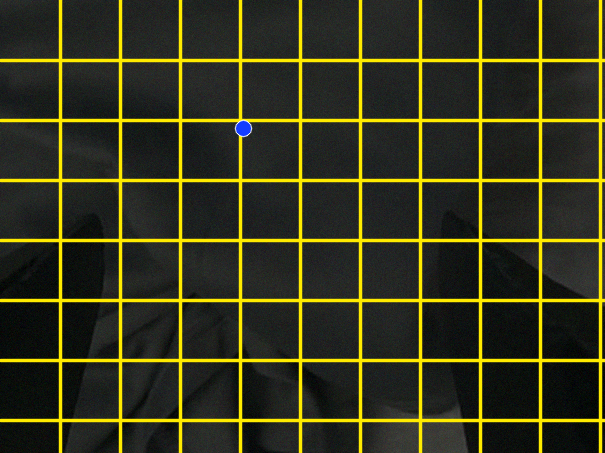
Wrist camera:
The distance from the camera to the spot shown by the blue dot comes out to twenty-seven centimetres.
